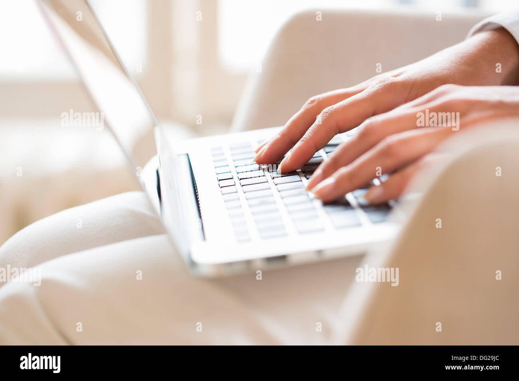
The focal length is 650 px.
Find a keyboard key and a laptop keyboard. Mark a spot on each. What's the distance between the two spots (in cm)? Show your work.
Keyboard key: at (344, 218), depth ≈ 41.1 cm
Laptop keyboard: at (284, 196), depth ≈ 46.2 cm
Difference in the image plane ≈ 3.9 cm
Depth difference = 46.2 - 41.1 = 5.1 cm
Straight-line distance = sqrt(difference in the image plane^2 + depth difference^2) = sqrt(3.9^2 + 5.1^2) = 6.4 cm
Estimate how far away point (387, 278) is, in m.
0.31
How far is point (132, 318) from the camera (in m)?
0.39
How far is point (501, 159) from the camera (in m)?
0.31
